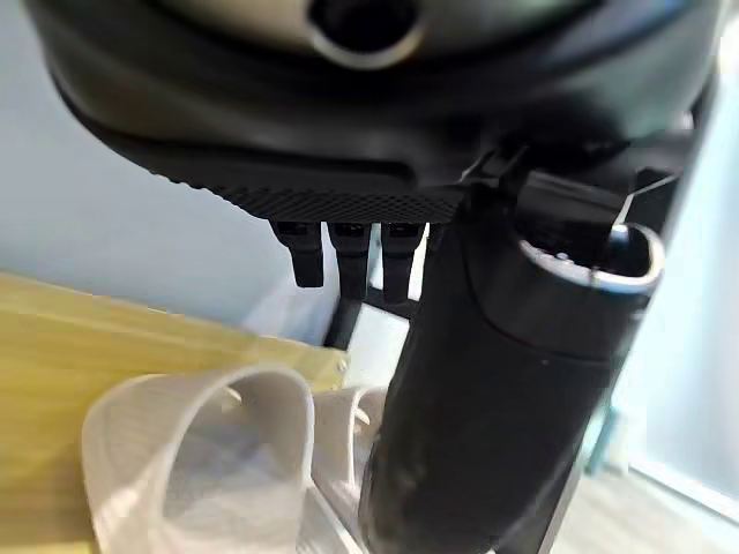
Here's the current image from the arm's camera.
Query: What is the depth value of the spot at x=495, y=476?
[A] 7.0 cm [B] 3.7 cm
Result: A
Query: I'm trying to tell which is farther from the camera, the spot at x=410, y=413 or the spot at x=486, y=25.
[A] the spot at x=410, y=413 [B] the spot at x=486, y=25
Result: A
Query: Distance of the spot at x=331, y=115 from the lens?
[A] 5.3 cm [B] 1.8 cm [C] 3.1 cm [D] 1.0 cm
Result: A
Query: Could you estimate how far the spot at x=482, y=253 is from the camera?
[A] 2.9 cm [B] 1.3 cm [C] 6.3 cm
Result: C
